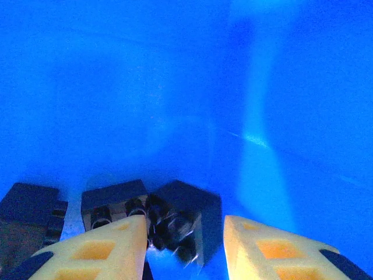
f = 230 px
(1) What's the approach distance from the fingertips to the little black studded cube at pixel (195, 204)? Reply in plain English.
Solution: Counting only the direction the gripper points, the little black studded cube at pixel (195, 204) is ahead of the jaw tips by 1.6 centimeters.
